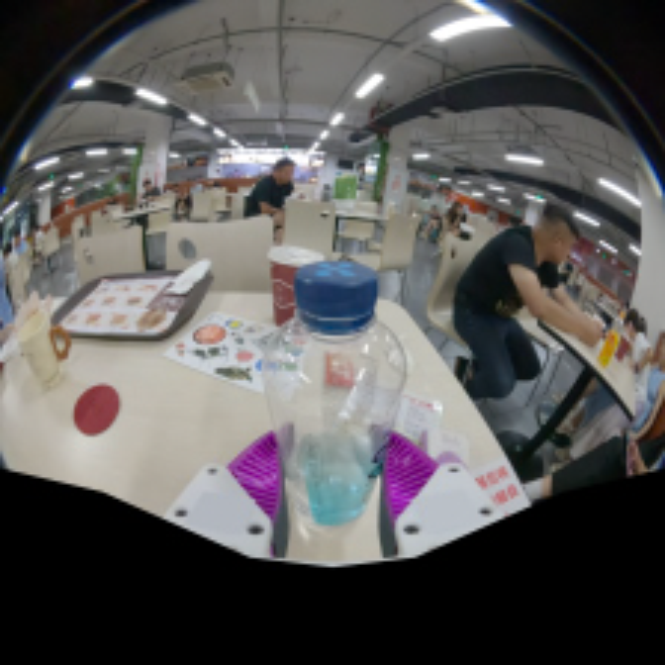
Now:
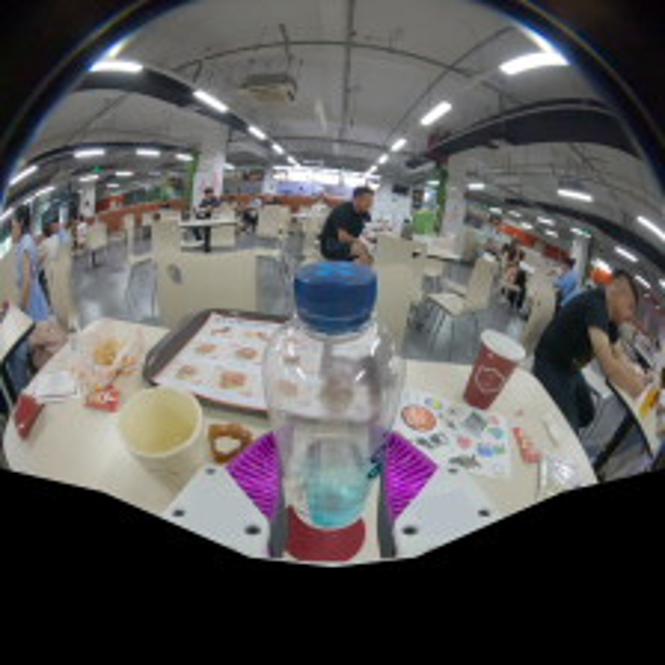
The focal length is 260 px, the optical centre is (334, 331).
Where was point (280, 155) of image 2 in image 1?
[223, 139]
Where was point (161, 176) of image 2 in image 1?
[110, 173]
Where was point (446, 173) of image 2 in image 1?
[388, 144]
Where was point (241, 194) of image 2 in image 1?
[185, 181]
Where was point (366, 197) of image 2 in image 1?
[287, 168]
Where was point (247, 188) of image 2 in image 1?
[192, 174]
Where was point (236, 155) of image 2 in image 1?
[180, 144]
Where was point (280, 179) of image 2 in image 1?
[224, 163]
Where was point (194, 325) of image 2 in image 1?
[88, 288]
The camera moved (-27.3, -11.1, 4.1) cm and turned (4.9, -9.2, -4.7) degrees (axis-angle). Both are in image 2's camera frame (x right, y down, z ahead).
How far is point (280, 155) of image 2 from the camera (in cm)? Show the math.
Match in image 1: (223, 139)
Lens distortion: too large to triangulate
Depth ≈ 642.7 cm
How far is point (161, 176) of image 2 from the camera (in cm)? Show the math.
Match in image 1: (110, 173)
Lens distortion: too large to triangulate
Depth ≈ 539.1 cm
